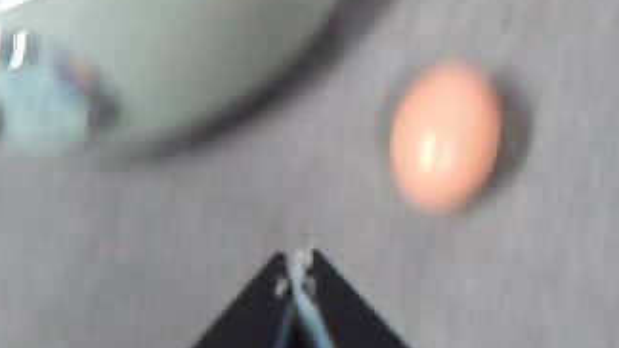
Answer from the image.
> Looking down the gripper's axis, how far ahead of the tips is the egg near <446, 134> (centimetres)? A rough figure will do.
approximately 19 centimetres
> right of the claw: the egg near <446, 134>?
yes
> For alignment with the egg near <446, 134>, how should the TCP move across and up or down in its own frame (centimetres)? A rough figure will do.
6 centimetres right and 6 centimetres down
